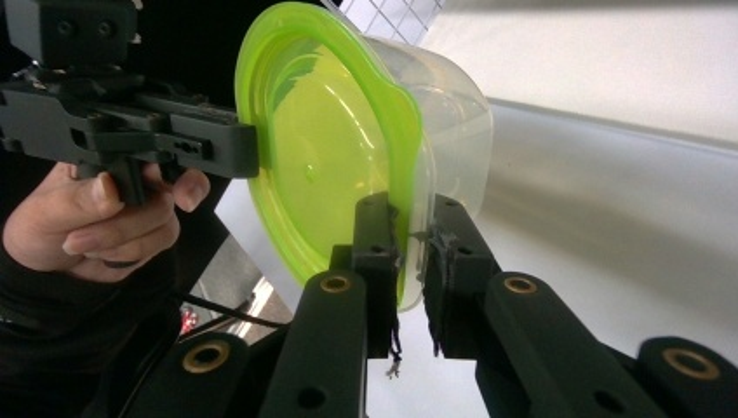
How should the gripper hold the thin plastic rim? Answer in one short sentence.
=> Grip it gently but firmly so the plastic doesn't bend or slip.
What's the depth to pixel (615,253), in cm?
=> Approximately 21.3 centimetres
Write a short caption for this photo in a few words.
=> Grippers holding a green-lidded plastic container
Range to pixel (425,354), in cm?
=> Approximately 26.3 centimetres
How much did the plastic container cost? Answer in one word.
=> Unknown
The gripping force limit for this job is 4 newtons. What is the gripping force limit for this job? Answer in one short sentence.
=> The gripping force limit is 4 newtons.
